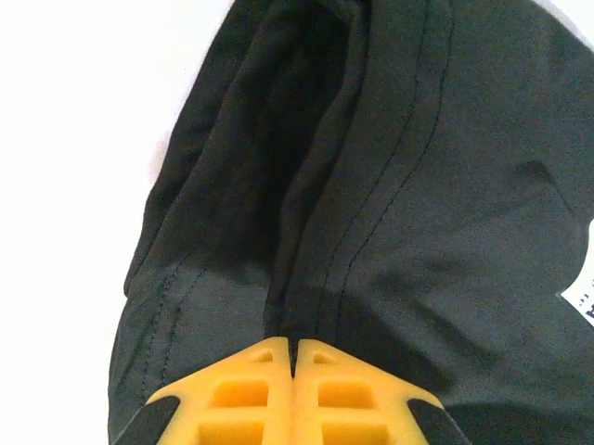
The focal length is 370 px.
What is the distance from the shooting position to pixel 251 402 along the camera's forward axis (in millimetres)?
73

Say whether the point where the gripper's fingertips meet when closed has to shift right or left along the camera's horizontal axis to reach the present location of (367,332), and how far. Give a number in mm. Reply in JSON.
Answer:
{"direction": "right", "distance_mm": 22}

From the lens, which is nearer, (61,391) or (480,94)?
(480,94)

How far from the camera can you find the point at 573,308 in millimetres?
119

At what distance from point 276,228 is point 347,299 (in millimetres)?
29

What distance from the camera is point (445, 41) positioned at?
93 mm

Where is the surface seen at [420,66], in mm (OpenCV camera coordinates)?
(33, -41, 93)

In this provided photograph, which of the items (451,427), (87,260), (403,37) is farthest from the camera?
(87,260)

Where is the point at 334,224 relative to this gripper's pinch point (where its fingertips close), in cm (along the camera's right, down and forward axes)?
(1.1, -3.4, 0.5)

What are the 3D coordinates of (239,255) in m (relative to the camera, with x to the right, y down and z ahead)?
(-0.015, 0.009, 0.105)

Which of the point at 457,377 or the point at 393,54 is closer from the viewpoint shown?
the point at 393,54

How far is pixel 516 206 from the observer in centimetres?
11.0

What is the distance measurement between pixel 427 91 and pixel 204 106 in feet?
0.192

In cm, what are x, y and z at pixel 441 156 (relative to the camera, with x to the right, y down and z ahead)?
(4.1, -1.9, 10.0)

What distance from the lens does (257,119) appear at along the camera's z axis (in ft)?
0.320

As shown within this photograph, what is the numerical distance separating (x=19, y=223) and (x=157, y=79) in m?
0.059

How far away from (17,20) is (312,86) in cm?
7.2

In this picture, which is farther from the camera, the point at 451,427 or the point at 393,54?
the point at 393,54

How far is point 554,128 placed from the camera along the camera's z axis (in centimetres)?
10.4

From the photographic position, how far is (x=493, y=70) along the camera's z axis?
9.8 cm

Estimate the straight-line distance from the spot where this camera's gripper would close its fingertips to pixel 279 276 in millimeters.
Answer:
22

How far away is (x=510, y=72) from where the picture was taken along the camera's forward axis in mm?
99

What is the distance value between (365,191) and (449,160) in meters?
0.026

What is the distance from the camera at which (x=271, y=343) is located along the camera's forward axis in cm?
8.7

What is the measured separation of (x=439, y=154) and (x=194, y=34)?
71mm

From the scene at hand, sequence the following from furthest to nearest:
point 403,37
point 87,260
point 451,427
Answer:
point 87,260
point 403,37
point 451,427

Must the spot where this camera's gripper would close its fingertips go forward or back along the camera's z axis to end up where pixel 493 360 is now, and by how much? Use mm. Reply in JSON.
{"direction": "forward", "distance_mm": 27}
